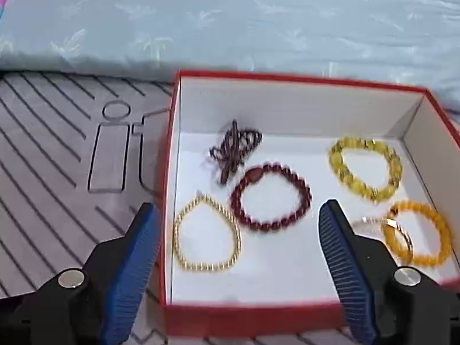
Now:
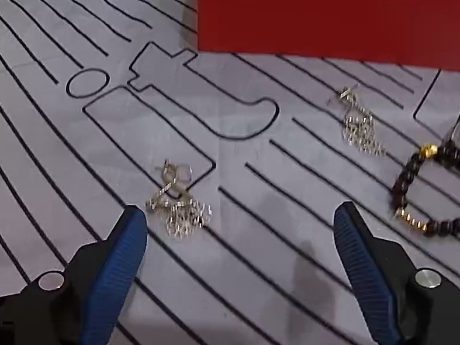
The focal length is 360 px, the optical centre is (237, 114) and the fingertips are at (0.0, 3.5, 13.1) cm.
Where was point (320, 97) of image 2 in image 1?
out of view
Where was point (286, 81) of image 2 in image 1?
out of view
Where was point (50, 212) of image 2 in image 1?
out of view
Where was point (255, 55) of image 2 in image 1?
[227, 339]
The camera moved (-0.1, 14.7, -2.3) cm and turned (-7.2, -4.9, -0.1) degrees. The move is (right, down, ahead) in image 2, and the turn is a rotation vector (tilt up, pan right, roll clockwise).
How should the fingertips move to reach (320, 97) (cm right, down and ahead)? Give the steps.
Match in image 1: out of view, so can't triangulate
Depth ≈ 20.3 cm
Right of the camera = (x - centre x) · depth / focal length = (320 - 237) · 20.3 / 360 = 4.7 cm
Down from the camera = (y - centre y) · depth / focal length = (97 - 114) · 20.3 / 360 = -1.0 cm
Offset = (right, down, depth) - fingertips = (4.7, -1.0, 20.3) - (0.0, 3.5, 13.1) = (4.7, -4.5, 7.2) cm
Between the fingers? no
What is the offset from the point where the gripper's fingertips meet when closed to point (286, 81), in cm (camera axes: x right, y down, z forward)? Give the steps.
Match in image 1: out of view, so can't triangulate
Depth ≈ 20.9 cm
Right of the camera = (x - centre x) · depth / focal length = (286 - 237) · 20.9 / 360 = 2.8 cm
Down from the camera = (y - centre y) · depth / focal length = (81 - 114) · 20.9 / 360 = -1.9 cm
Offset = (right, down, depth) - fingertips = (2.8, -1.9, 20.9) - (0.0, 3.5, 13.1) = (2.8, -5.4, 7.8) cm
Between the fingers? no
